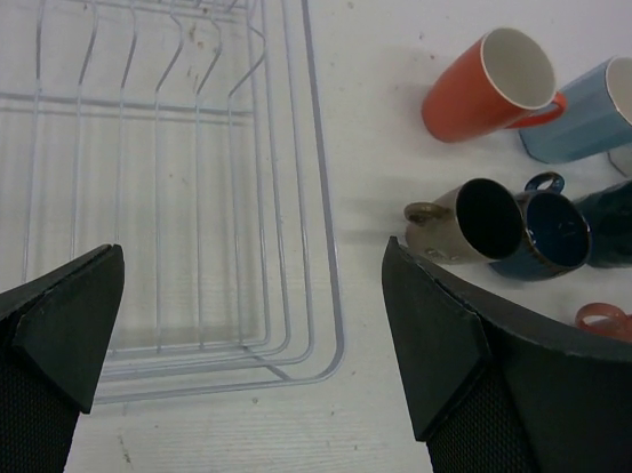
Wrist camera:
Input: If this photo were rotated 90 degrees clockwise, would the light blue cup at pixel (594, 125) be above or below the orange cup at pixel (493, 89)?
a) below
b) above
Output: a
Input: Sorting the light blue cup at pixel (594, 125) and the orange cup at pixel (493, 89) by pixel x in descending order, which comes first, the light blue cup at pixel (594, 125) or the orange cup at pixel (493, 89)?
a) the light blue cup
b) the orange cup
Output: a
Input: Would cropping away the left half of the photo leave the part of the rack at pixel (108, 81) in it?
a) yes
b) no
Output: b
